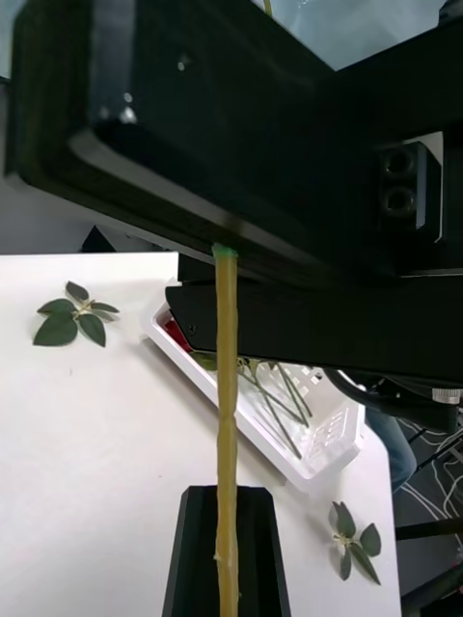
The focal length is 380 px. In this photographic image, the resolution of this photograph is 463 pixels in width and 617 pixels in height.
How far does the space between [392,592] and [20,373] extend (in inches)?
22.19

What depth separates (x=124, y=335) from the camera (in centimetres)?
57.3

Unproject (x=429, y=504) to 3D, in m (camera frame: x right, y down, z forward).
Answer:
(1.462, 1.434, 2.731)

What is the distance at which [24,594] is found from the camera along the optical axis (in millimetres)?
263

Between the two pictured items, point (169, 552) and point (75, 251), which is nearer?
point (169, 552)

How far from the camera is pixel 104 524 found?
0.34 m

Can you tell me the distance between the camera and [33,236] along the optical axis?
2.10 metres

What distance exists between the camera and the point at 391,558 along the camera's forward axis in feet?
1.88

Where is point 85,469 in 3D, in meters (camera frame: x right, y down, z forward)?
(-0.140, 0.157, 0.364)

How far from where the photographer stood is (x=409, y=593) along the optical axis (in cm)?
101.5

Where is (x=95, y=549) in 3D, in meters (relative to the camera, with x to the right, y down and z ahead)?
(-0.112, 0.203, 0.314)

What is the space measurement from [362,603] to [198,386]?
34.1 centimetres

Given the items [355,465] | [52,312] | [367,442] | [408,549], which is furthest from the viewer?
[408,549]

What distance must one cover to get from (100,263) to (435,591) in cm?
116.6

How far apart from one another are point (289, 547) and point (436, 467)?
11.994 feet

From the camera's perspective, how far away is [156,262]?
0.86 m

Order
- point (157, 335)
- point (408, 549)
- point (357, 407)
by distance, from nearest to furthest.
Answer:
point (157, 335) < point (357, 407) < point (408, 549)

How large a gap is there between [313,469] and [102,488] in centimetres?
30.4

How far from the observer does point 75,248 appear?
2.29m

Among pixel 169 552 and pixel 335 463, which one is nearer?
pixel 169 552

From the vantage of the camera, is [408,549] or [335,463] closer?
[335,463]

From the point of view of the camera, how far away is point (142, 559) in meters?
0.33

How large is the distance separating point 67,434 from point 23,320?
0.536 ft
